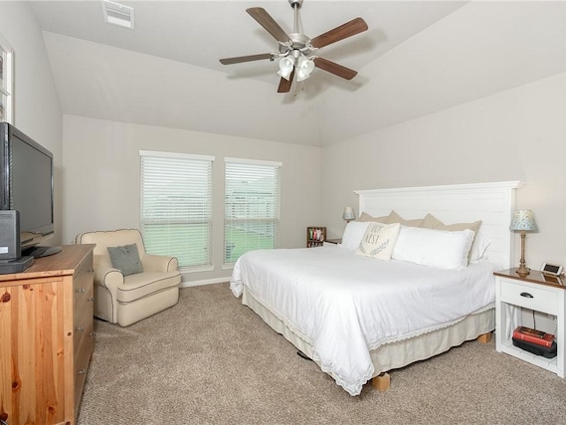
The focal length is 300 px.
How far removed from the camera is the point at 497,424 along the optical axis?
1690 millimetres

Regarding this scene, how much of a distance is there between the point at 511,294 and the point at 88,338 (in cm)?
349

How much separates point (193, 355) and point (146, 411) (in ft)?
2.28

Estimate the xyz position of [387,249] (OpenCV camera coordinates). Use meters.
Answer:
(1.13, 0.40, 3.15)

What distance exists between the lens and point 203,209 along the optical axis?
16.2 ft

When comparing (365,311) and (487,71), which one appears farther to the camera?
(487,71)

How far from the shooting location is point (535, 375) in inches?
85.7

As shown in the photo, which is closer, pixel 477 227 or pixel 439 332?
pixel 439 332

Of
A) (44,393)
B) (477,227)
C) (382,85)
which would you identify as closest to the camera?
(44,393)

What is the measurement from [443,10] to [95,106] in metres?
4.21

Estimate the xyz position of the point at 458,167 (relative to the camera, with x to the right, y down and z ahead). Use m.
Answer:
(2.06, -0.52, 3.38)

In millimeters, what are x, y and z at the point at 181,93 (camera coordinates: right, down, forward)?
(-1386, -1639, 4123)

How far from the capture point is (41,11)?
2.83 metres

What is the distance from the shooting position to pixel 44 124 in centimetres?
319

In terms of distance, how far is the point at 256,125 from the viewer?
4.95 m

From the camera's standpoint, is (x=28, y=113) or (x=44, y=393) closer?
(x=44, y=393)

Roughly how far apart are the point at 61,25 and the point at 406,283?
13.3ft

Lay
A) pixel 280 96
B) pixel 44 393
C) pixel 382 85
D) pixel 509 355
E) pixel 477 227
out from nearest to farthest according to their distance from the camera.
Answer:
pixel 44 393
pixel 509 355
pixel 477 227
pixel 382 85
pixel 280 96

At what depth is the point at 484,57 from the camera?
2.76m

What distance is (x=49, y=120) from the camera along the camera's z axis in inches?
133

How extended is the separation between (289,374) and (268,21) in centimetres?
255

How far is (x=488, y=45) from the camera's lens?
8.72 feet

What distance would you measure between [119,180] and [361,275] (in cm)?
370
